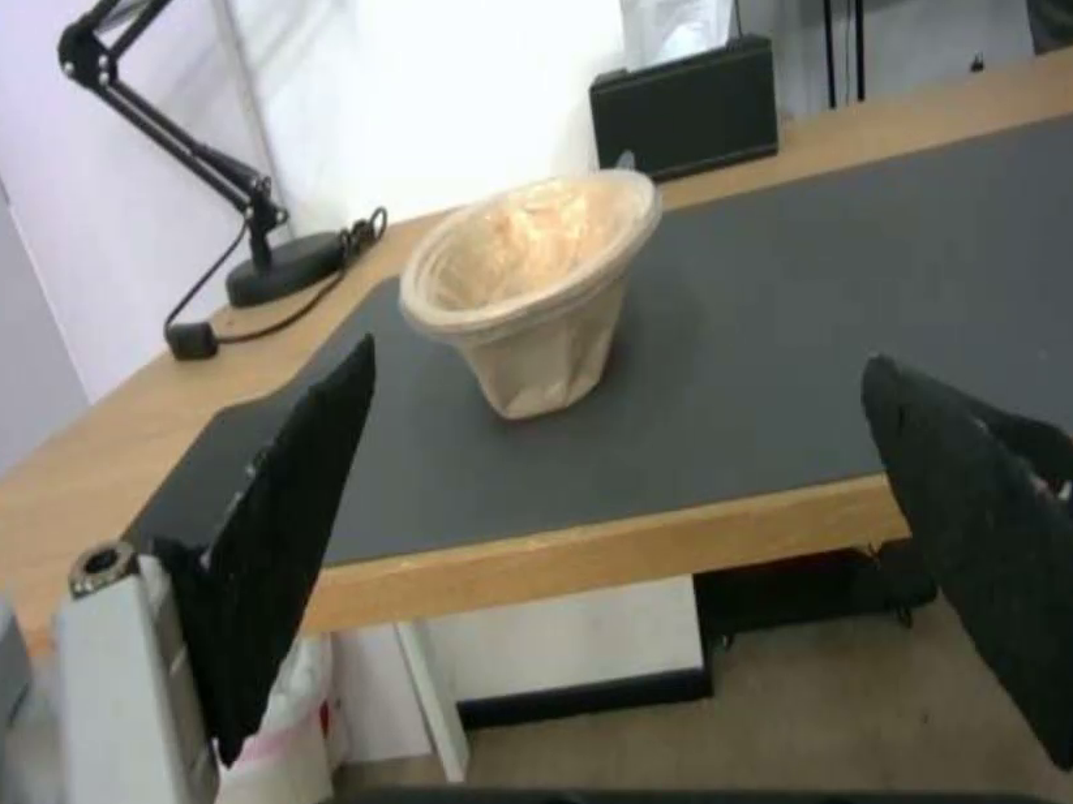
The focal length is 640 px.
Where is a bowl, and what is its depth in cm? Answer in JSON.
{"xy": [531, 338], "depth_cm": 31.3}
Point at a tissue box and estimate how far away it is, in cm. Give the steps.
Location: (700, 112)
Edges: (596, 135), (773, 91)
Span in the image = √((773 − 596)² + (135 − 91)²) = 182 px
Real span ≈ 18.9 cm
Depth = focal length × real span ÷ span in the image = 640 × 18.9 ÷ 182 = 66.5 cm
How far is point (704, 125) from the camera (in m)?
0.682
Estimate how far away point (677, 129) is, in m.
0.686
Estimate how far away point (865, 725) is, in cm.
105.4
